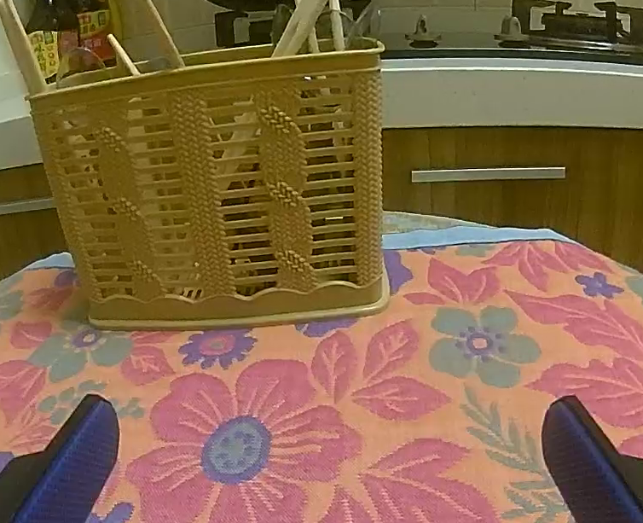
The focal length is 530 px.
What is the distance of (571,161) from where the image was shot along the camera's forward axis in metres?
0.443

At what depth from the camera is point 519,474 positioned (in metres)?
0.188

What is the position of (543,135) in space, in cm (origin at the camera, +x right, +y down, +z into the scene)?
(19.9, -11.4, 43.1)

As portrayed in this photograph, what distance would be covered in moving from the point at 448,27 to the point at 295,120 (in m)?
0.827

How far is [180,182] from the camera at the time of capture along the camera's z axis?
10.10 inches

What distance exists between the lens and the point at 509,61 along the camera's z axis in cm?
44.8

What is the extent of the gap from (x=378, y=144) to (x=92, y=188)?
0.153m

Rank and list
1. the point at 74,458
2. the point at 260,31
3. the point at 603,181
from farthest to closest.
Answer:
the point at 260,31
the point at 603,181
the point at 74,458

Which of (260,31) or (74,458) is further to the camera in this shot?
(260,31)

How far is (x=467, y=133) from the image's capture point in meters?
0.436

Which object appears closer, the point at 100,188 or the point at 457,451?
the point at 457,451

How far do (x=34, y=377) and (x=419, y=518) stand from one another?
8.71 inches

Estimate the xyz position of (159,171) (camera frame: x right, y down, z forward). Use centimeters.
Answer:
(-8.2, -4.5, 25.4)

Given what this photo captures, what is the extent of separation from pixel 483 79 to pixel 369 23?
0.352m

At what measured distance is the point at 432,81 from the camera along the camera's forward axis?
16.15 inches

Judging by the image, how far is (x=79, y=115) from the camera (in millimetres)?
240

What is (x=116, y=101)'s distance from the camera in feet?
0.772

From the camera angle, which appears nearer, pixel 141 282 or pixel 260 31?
pixel 141 282

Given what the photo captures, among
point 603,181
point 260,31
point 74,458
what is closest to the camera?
point 74,458

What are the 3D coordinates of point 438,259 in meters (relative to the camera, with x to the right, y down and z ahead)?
(0.079, -0.001, 0.346)

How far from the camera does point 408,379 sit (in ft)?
0.812

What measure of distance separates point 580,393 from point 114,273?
258 mm

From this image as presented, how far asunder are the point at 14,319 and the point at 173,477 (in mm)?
195
